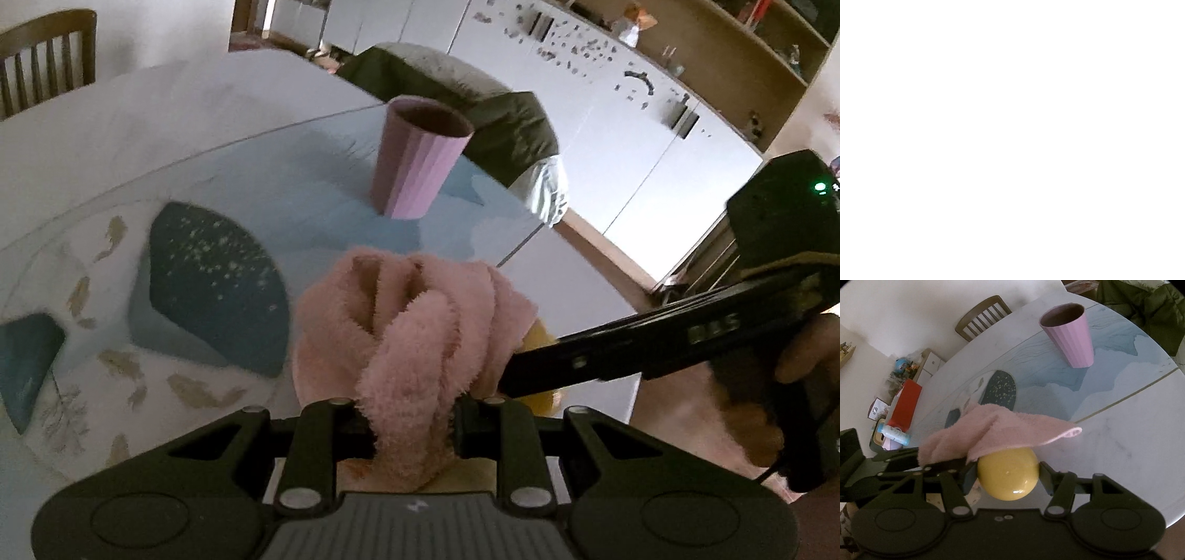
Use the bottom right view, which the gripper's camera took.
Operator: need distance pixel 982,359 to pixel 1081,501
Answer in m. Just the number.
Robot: 0.497
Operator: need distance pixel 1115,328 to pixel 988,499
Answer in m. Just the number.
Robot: 0.436
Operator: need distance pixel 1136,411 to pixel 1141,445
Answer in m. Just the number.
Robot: 0.051
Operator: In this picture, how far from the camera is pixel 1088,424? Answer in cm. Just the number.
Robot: 21.6
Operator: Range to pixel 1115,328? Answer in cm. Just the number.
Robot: 24.1
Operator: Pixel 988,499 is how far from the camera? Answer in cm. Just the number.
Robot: 26.6
